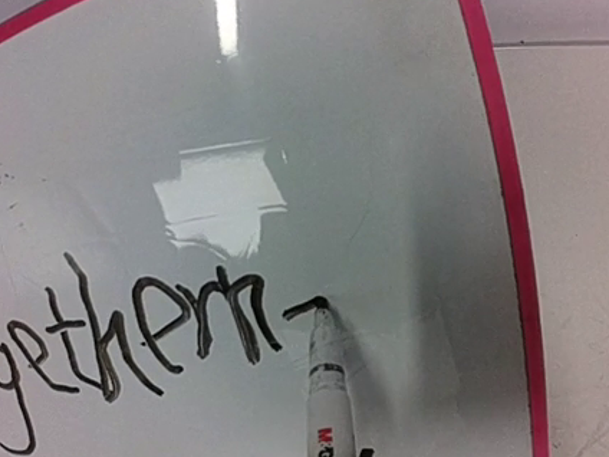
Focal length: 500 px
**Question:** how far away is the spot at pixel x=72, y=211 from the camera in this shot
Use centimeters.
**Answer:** Roughly 14.0cm

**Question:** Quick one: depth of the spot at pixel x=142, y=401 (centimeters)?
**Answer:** Roughly 15.5cm

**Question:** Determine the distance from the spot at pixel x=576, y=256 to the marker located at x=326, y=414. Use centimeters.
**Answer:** Roughly 25.4cm

